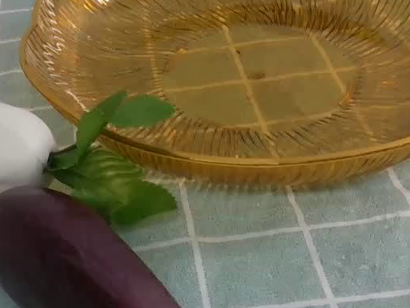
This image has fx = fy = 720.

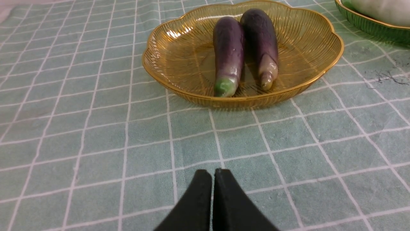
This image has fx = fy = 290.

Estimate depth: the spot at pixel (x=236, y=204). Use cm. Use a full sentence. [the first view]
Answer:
The camera sees the spot at pixel (x=236, y=204) at a depth of 32.4 cm.
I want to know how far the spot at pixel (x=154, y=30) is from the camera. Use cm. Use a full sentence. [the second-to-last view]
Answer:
The spot at pixel (x=154, y=30) appears at a camera distance of 44.0 cm.
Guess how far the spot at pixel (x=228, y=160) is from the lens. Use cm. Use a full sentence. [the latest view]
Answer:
The distance between the lens and the spot at pixel (x=228, y=160) is 27.9 cm.
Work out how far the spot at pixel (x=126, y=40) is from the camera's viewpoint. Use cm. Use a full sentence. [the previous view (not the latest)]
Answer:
Seen from the camera, the spot at pixel (x=126, y=40) lies at a depth of 42.9 cm.
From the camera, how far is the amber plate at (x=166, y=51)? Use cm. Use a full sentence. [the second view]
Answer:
From where the picture was taken, the amber plate at (x=166, y=51) is about 41.3 cm away.
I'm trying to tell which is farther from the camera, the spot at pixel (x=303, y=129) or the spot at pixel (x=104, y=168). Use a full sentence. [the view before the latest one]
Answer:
Out of the spot at pixel (x=303, y=129) and the spot at pixel (x=104, y=168), the one further from the camera is the spot at pixel (x=303, y=129).
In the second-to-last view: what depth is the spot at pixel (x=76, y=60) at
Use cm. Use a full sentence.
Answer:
Relative to the camera, the spot at pixel (x=76, y=60) sits at a depth of 40.1 cm.
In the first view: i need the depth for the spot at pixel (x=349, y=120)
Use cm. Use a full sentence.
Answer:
The estimated depth of the spot at pixel (x=349, y=120) from the camera is 36.9 cm.
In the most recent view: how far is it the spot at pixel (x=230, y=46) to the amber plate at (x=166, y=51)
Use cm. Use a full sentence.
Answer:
The distance from the spot at pixel (x=230, y=46) to the amber plate at (x=166, y=51) is 10.5 cm.
